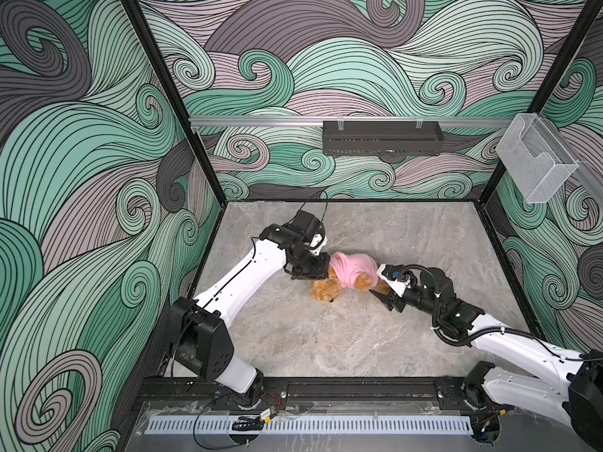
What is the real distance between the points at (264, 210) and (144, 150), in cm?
49.9
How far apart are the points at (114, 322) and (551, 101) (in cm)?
141.2
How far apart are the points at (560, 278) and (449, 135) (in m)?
0.600
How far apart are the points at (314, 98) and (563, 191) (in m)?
0.839
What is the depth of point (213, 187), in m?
1.181
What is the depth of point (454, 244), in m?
1.081
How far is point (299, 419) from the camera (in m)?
0.715
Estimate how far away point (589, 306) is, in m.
0.750
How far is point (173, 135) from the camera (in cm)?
92.1
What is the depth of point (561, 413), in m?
0.467
